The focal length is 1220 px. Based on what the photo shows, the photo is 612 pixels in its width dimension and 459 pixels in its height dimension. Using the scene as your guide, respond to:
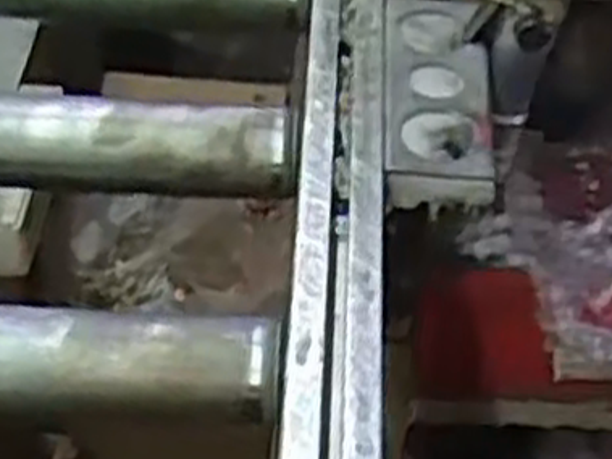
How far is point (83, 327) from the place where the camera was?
0.53m

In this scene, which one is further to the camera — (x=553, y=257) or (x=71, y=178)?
(x=553, y=257)

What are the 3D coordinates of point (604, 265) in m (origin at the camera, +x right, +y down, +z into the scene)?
(0.200, 0.024, 0.803)

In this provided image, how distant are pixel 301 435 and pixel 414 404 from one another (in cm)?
50.4

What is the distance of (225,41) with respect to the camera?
0.79 metres

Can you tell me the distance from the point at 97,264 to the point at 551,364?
488 millimetres

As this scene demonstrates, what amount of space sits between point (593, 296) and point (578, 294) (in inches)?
0.72

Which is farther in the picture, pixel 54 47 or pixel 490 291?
pixel 54 47

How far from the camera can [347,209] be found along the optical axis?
1.885 feet

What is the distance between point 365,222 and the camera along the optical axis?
561 millimetres

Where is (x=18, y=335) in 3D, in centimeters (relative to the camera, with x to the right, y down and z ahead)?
(-12.1, 4.5, 52.7)

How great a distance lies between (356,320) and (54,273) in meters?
0.71

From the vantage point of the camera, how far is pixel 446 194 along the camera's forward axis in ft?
1.98

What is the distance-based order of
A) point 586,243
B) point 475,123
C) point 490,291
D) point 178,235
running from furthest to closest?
point 178,235, point 490,291, point 586,243, point 475,123

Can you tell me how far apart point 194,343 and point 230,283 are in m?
0.59

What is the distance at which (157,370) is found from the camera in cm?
52.6

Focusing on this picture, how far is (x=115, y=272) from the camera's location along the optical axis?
1.21 m

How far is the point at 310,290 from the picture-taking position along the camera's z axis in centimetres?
53.0

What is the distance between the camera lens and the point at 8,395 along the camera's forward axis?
0.53 meters

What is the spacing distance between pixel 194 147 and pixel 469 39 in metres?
0.17

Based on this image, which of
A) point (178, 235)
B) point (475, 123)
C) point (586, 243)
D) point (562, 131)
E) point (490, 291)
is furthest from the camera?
point (178, 235)

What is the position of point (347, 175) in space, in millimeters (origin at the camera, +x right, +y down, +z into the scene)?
(20, -26, 587)

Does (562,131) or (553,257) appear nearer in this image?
(553,257)
